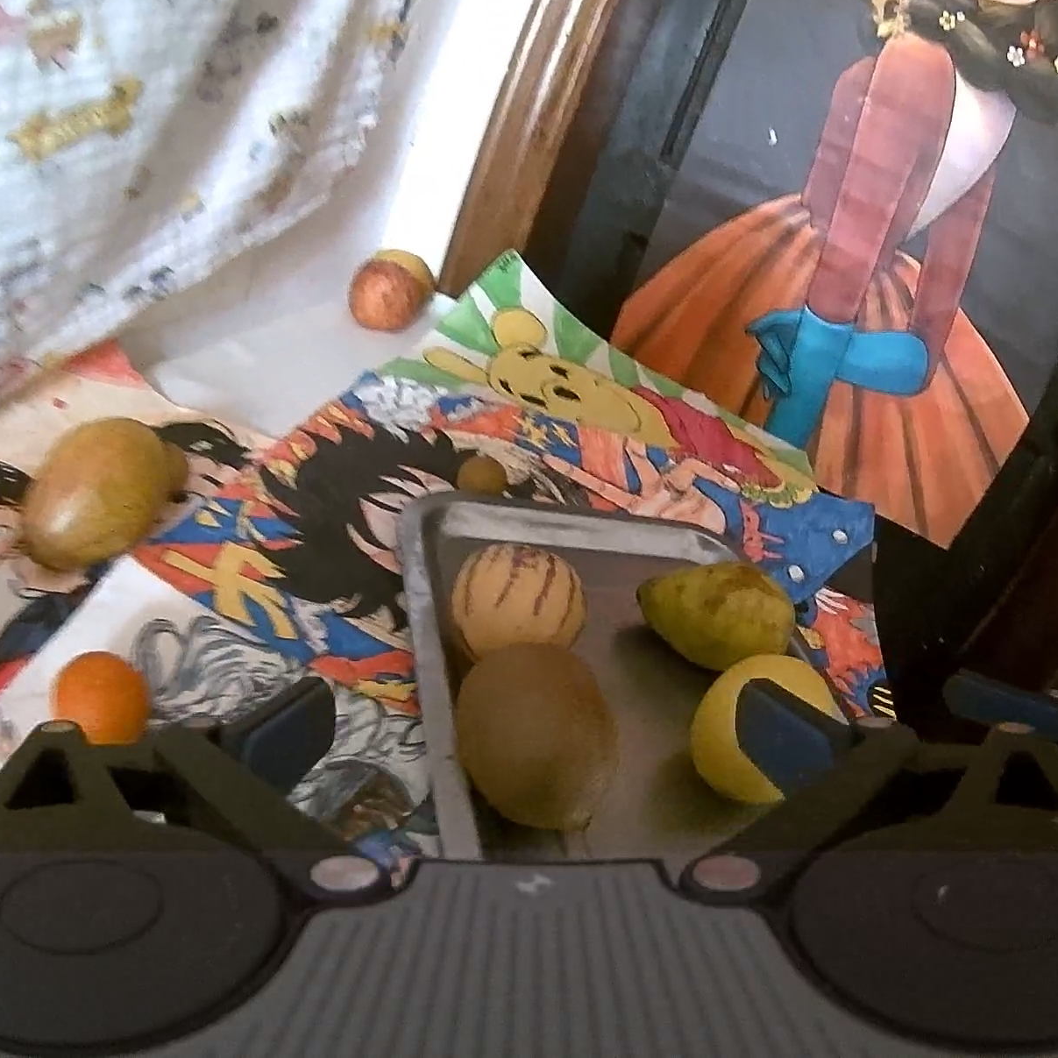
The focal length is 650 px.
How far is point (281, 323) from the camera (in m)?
0.472
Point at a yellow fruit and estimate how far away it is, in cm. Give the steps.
Position in the image: (513, 592)
Edges: (451, 606), (582, 588)
Apparent size = √((582 - 451)² + (606 - 588)²) = 132 px
True size ≈ 5.0 cm
Distance from the camera = focal length · true size / apparent size = 650 · 5.0 / 132 = 24.6 cm
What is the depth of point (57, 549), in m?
0.197
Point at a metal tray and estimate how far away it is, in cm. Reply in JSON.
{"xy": [659, 810], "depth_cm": 22.3}
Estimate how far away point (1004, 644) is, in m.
0.788
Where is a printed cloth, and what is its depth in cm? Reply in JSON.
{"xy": [94, 110], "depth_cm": 19.0}
